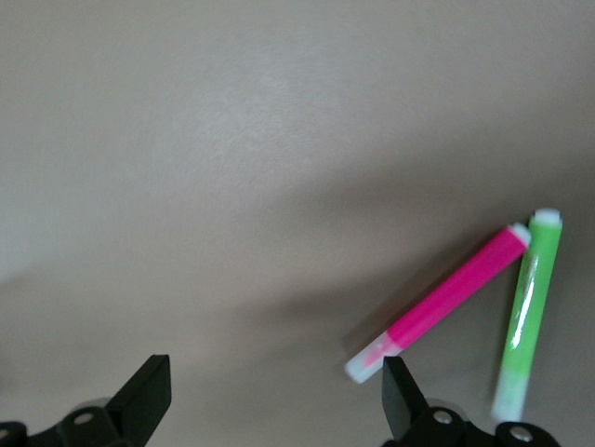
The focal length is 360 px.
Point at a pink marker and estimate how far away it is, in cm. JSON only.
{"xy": [509, 244], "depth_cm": 19.2}
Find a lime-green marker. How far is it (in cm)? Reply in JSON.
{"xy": [532, 286], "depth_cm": 19.7}
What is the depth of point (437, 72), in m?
0.187
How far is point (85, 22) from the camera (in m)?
0.203
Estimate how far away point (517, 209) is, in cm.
19.7
